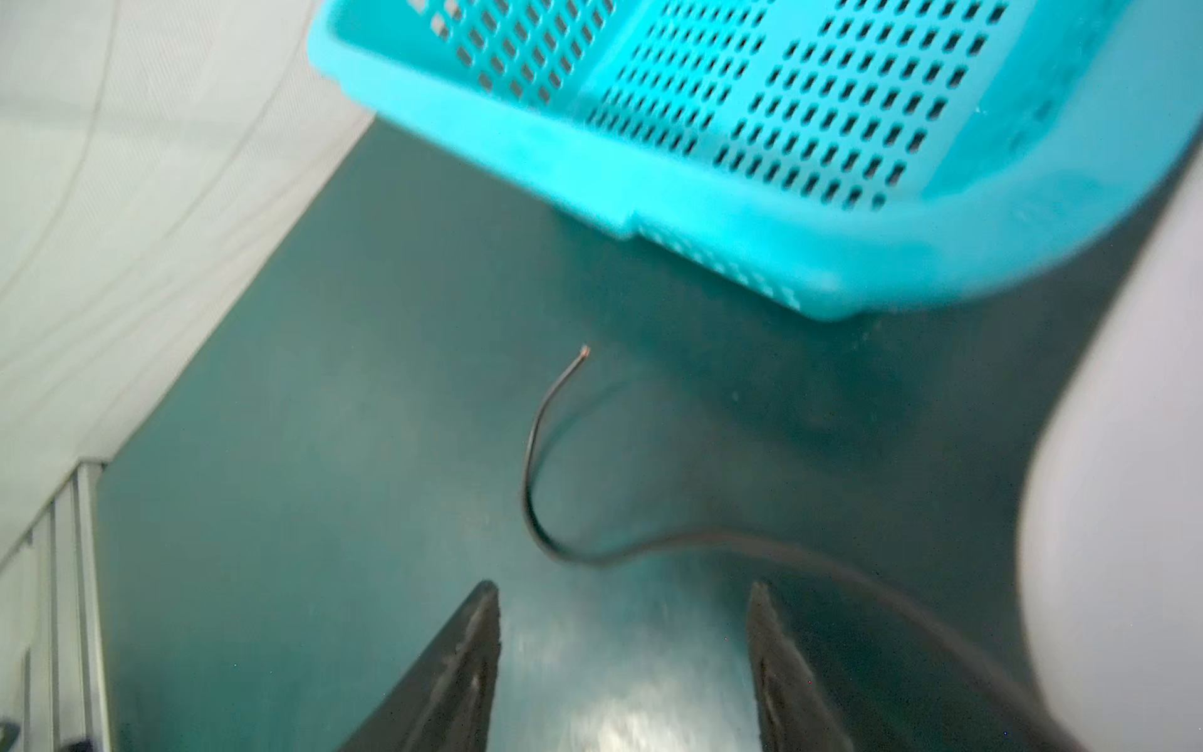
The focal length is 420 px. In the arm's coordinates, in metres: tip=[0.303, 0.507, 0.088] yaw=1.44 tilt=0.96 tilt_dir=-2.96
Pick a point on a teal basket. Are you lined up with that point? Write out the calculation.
Teal basket: at (866, 152)
Spot straight below the gripper: (692, 589)
Error right in the picture ≈ 0.086 m
Error up in the picture ≈ 0.152 m
Picture right, in the arm's axes = (cos(yaw), sin(yaw)) = (cos(1.44), sin(1.44)) = (0.130, 0.991)
Picture up, in the arm's axes = (-sin(yaw), cos(yaw)) = (-0.991, 0.130)
Move = error right × picture right + error up × picture up = 0.086 × (0.130, 0.991) + 0.152 × (-0.991, 0.130) = (-0.139, 0.105) m
New position = tip + move = (0.303, 0.507) + (-0.139, 0.105) = (0.164, 0.612) m
Distance to move = √((-0.139)² + 0.105²) = 0.174 m
Lined up (within 0.02 m)? 0.174 ≥ 0.02, so no
